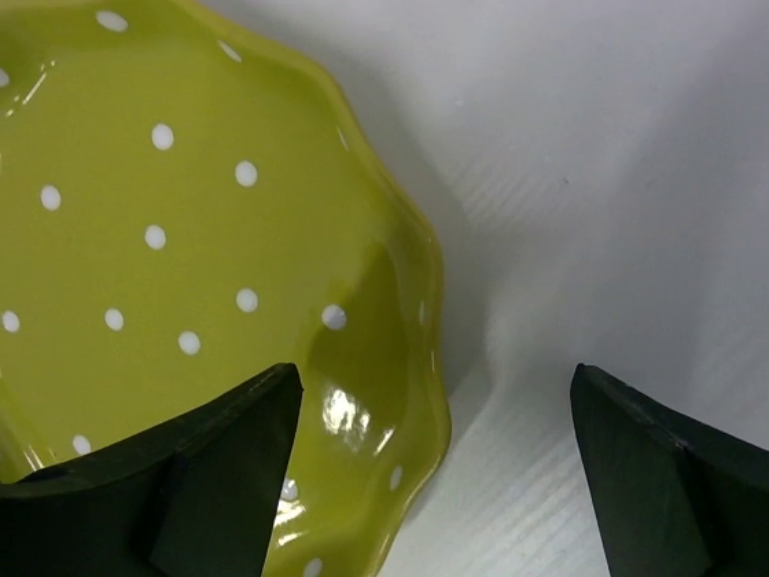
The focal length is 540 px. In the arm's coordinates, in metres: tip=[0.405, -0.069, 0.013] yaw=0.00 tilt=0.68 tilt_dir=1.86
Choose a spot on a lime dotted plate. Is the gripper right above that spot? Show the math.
Lime dotted plate: pixel (208, 227)
Spot straight below the gripper: (438, 369)
Gap right in the picture ≈ -0.074 m
Gap up in the picture ≈ 0.040 m
Picture right, in the arm's axes = (cos(yaw), sin(yaw)) = (cos(0.00), sin(0.00)) = (1.000, 0.000)
Picture up, in the arm's axes = (-sin(yaw), cos(yaw)) = (0.000, 1.000)
Move = gap right × picture right + gap up × picture up = -0.074 × (1.000, 0.000) + 0.040 × (0.000, 1.000) = (-0.074, 0.040) m
Goal = tip + move = (0.405, -0.069) + (-0.074, 0.040) = (0.331, -0.029) m
Distance to move = √((-0.074)² + 0.040²) = 0.084 m
Lined up (within 0.02 m)? 0.084 ≥ 0.02, so no
